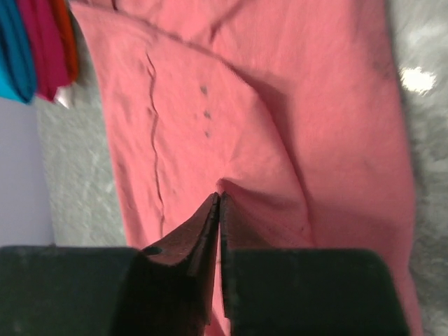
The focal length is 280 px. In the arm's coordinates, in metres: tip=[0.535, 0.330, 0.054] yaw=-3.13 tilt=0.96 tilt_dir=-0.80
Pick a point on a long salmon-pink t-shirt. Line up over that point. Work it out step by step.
Long salmon-pink t-shirt: at (315, 105)
Spot straight below the gripper: (247, 191)
Offset right in the image ≈ 0.041 m
Offset up in the image ≈ 0.051 m
Image right, in the arm's axes = (cos(yaw), sin(yaw)) = (cos(-3.13), sin(-3.13)) = (-1.000, -0.012)
Image up, in the arm's axes = (-sin(yaw), cos(yaw)) = (0.012, -1.000)
Move = offset right · image right + offset up · image up = 0.041 · (-1.000, -0.012) + 0.051 · (0.012, -1.000) = (-0.040, -0.051) m
Goal = tip + move = (0.535, 0.330) + (-0.040, -0.051) = (0.495, 0.279) m
Distance to move = √((-0.040)² + (-0.051)²) = 0.065 m
Already lined up (within 0.02 m)? 0.065 ≥ 0.02, so no
